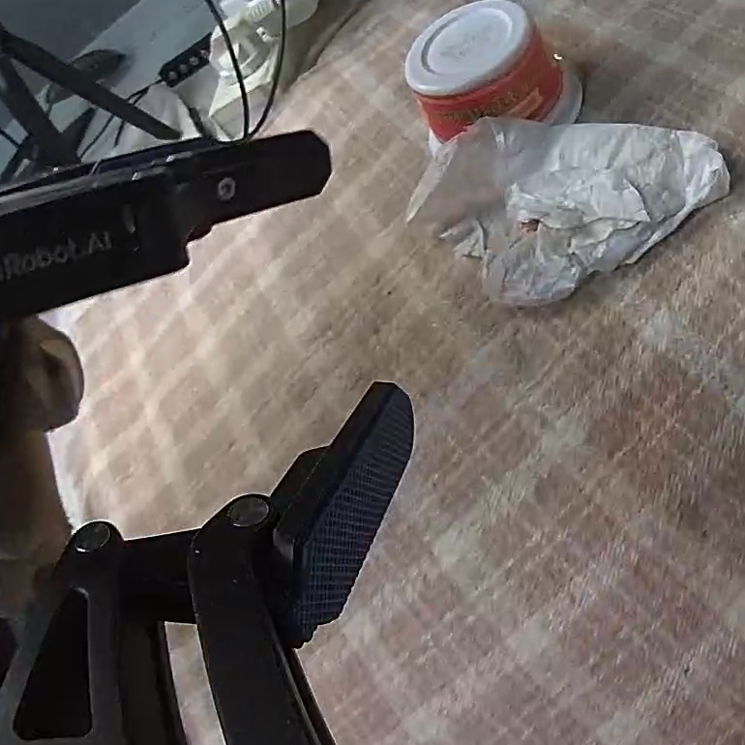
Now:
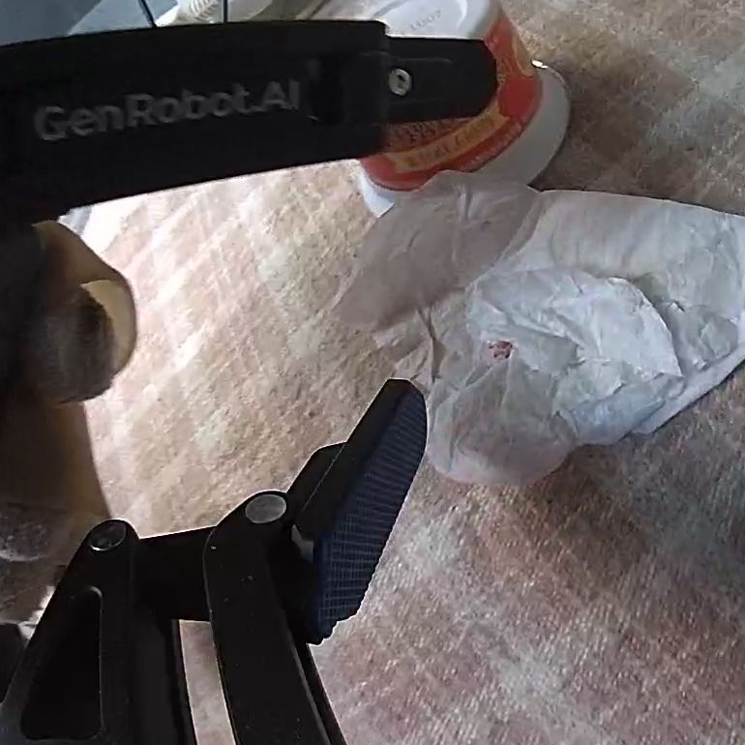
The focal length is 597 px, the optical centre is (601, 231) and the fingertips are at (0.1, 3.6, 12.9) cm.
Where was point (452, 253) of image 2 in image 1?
[494, 173]
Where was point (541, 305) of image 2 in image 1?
[558, 192]
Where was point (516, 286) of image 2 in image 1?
[541, 182]
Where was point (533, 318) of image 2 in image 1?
[554, 199]
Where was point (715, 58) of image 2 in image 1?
[665, 41]
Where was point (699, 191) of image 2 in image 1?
[655, 122]
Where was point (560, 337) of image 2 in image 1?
[572, 208]
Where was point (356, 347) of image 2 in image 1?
[423, 242]
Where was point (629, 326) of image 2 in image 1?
[615, 197]
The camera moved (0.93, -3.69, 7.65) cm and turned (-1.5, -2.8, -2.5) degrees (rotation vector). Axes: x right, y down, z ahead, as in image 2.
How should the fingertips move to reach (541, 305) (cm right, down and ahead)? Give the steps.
In image 1: (558, 192)
Lens distortion: small
With the camera's turn undone = (558, 192) rotated by (1.5, 2.8, 2.5) degrees = (589, 175)
Shift in y = 175 − 305 = -130 px
Pixels from centre = 175 − 231 = -56 px
Depth = (focal length × move down − pixels from centre × move ahead) ÷ shift = (597 × (-3.69) − (-56) × 7.65) ÷ (-130) = (-2202.93 − (-428.4)) ÷ (-130) = -1774.53 ÷ (-130) = 13.7 cm
Right of the camera = (x − centre x) × depth ÷ focal length = (541 − 601) × 13.7 ÷ 597 = -1.4 cm
Down from the camera = (y − centre y) × depth ÷ focal length = (305 − 231) × 13.7 ÷ 597 = 1.7 cm
From the fingertips = (right, down, depth) − fingertips = (-1.4, 1.7, 13.7) − (0.1, 3.6, 12.9) = (-1.5, -1.9, 0.8) cm
Would the fingertips close on that exact spot? maybe
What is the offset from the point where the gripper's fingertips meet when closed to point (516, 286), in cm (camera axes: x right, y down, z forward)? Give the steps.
In image 1: (541, 182)
Lens distortion: small
With the camera's turn undone = (541, 182) rotated by (1.5, 2.8, 2.5) degrees = (573, 165)
Shift in y = 165 − 286 = -121 px
Pixels from centre = 165 − 231 = -66 px
Depth = (focal length × move down − pixels from centre × move ahead) ÷ shift = (597 × (-3.69) − (-66) × 7.65) ÷ (-121) = (-2202.93 − (-504.9)) ÷ (-121) = -1698.03 ÷ (-121) = 14.0 cm
Right of the camera = (x − centre x) × depth ÷ focal length = (516 − 601) × 14.0 ÷ 597 = -2.0 cm
Down from the camera = (y − centre y) × depth ÷ focal length = (286 − 231) × 14.0 ÷ 597 = 1.3 cm
From the fingertips = (right, down, depth) − fingertips = (-2.0, 1.3, 14.0) − (0.1, 3.6, 12.9) = (-2.1, -2.3, 1.1) cm
Would the fingertips close on that exact spot? no
